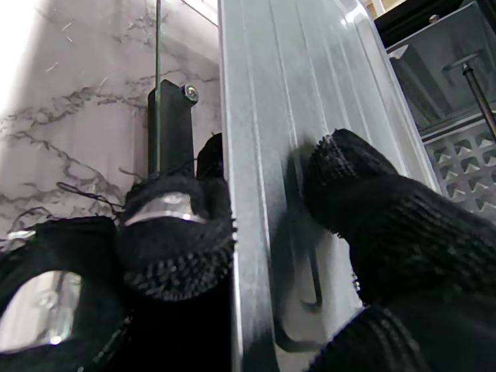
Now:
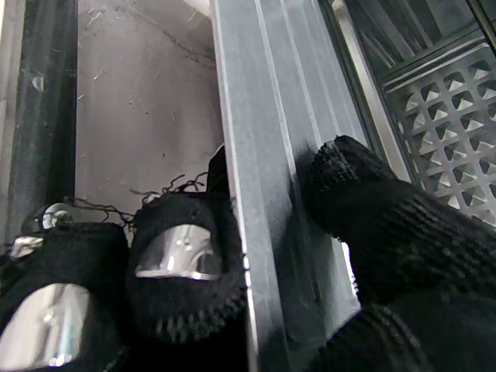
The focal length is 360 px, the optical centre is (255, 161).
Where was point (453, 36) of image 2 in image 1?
[462, 110]
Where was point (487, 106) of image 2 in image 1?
[491, 172]
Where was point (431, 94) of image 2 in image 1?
[443, 157]
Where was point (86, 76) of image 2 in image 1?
hidden
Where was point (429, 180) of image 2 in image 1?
hidden
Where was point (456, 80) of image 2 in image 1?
[464, 146]
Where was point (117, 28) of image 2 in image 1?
[202, 119]
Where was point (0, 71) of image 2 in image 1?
[139, 167]
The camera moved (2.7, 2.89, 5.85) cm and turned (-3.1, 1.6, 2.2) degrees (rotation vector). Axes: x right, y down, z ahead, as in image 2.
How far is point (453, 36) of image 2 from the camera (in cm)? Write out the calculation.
Same point in image 1: (462, 110)
Lens distortion: small
With the camera's turn undone = (462, 110) rotated by (3.1, -1.6, -2.2) degrees = (448, 83)
Shift in y = 83 − 36 = 47 px
Pixels from centre = 83 − 161 = -78 px
Depth = (focal length × move down − pixels from centre × move ahead) / shift = (360 × 2.89 − (-78) × 5.85) / 47 = (1040.4 − (-456.3)) / 47 = 1496.7 / 47 = 31.8 cm
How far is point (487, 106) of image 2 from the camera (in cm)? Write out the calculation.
Same point in image 1: (491, 172)
Lens distortion: small
With the camera's turn undone = (491, 172) rotated by (3.1, -1.6, -2.2) degrees = (477, 144)
Shift in y = 144 − 106 = 38 px
Pixels from centre = 144 − 161 = -17 px
Depth = (focal length × move down − pixels from centre × move ahead) / shift = (360 × 2.89 − (-17) × 5.85) / 38 = (1040.4 − (-99.45)) / 38 = 1139.85 / 38 = 30.0 cm
